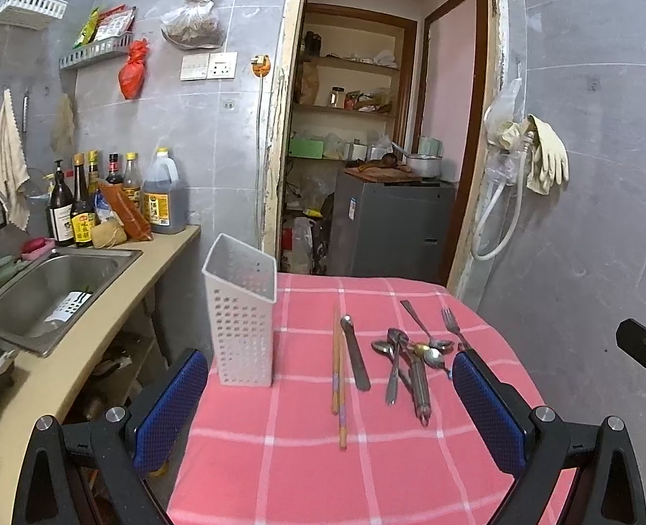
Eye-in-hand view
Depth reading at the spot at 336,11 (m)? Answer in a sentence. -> Its depth is about 1.56 meters.
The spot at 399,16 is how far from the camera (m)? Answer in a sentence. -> Its depth is about 1.59 meters.
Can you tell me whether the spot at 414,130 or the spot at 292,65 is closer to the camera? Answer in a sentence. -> The spot at 292,65 is closest.
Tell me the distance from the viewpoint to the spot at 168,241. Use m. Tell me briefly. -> Around 0.75 meters.
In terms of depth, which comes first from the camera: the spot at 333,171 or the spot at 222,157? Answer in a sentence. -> The spot at 222,157 is the nearer one.
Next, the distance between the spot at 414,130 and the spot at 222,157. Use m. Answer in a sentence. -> They're about 1.55 meters apart.
